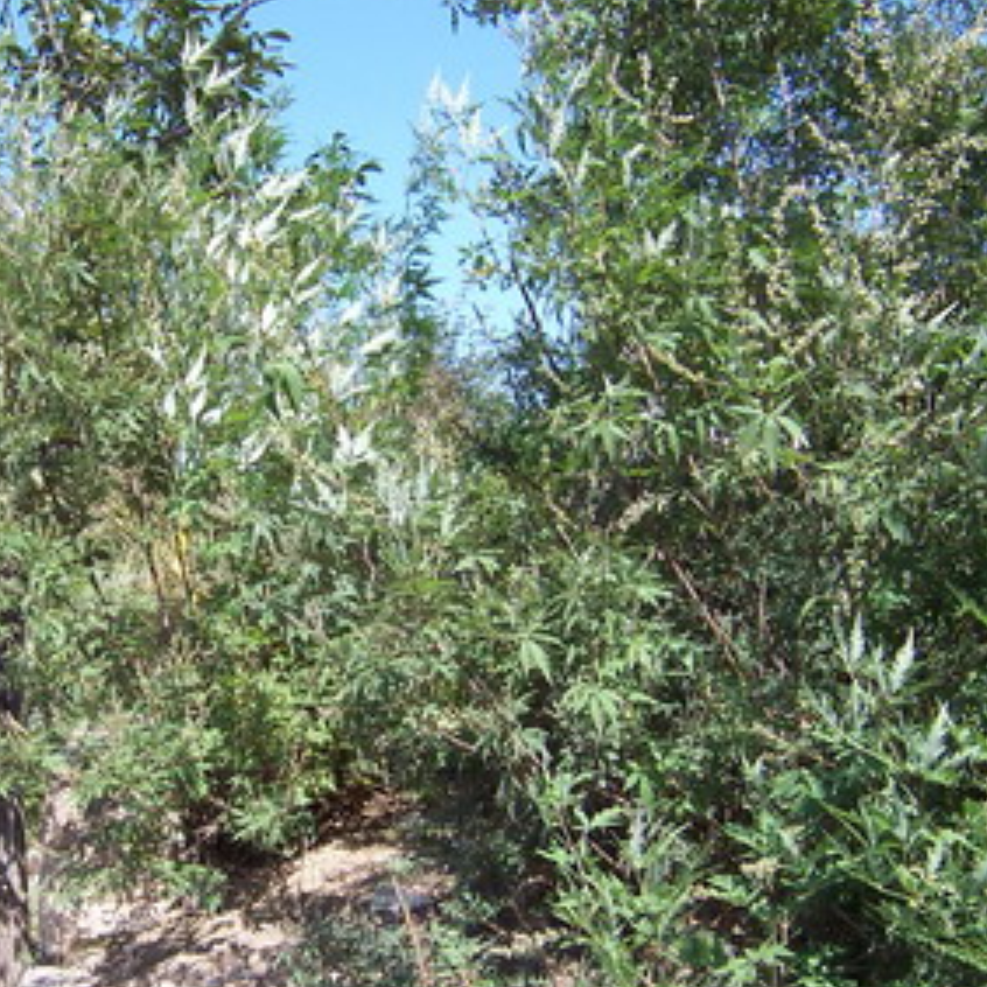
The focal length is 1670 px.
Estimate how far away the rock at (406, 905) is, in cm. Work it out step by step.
Opposite edges: (367, 900), (435, 908)
True size ≈ 27.8 cm
Size in pixels = sqrt((435 - 367)^2 + (908 - 900)^2) = 68 px
Distance from the camera = focal length * true size / size in pixels = 1670 * 27.8 / 68 = 682.7 cm
